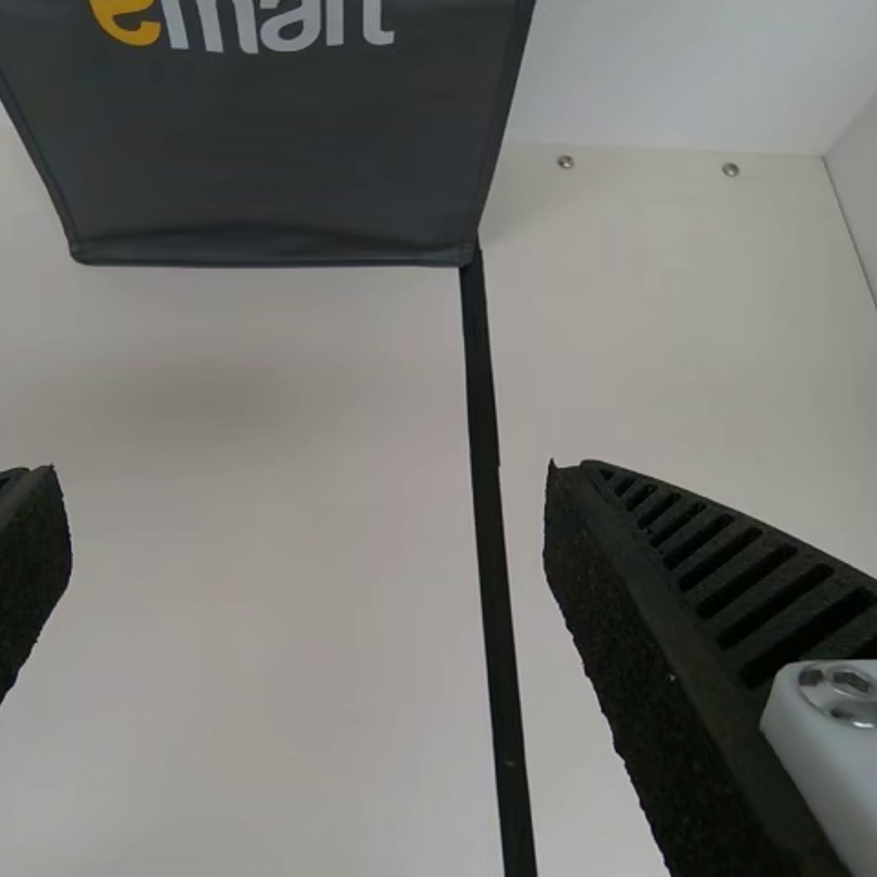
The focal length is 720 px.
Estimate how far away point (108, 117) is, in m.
0.41
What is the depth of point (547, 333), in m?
0.52
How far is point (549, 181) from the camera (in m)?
0.58
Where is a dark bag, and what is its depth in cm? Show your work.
Position in the image: (200, 132)
Endpoints: (21, 132), (501, 132)
Size in pixels = 501 - 21 = 480 px
Real size ≈ 28.7 cm
Depth = focal length · real size / size in pixels = 720 · 28.7 / 480 = 43.0 cm
